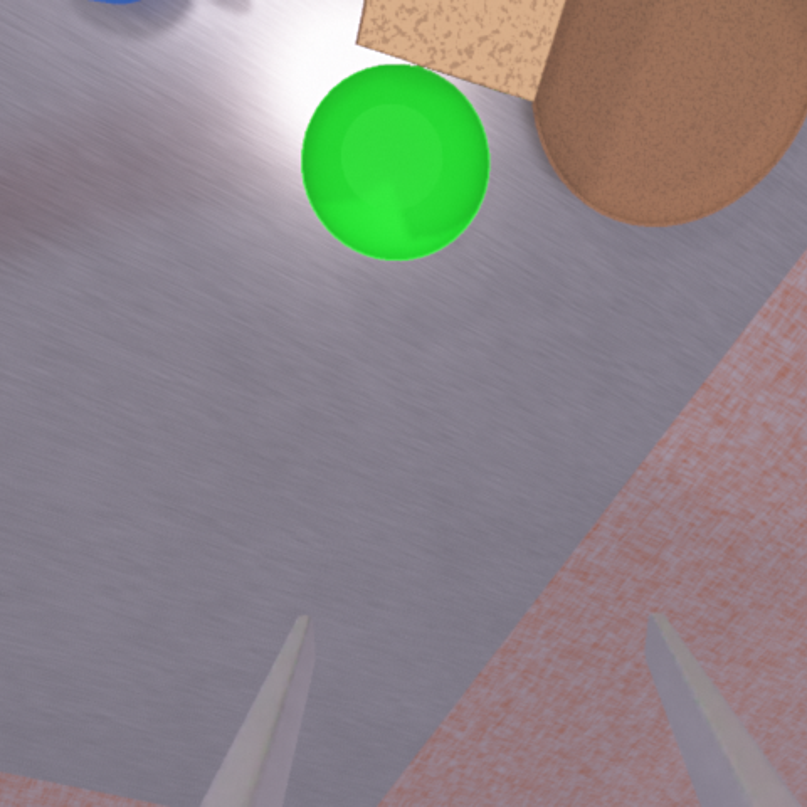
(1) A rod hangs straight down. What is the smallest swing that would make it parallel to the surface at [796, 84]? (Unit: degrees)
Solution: 63
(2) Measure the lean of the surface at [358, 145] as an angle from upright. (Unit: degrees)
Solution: 90
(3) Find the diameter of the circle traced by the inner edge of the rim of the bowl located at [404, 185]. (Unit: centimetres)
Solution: 9.9
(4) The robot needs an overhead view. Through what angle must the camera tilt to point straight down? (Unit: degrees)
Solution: 27
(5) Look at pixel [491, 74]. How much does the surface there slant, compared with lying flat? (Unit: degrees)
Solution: 0
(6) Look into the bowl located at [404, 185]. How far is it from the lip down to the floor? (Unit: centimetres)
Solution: 3.4
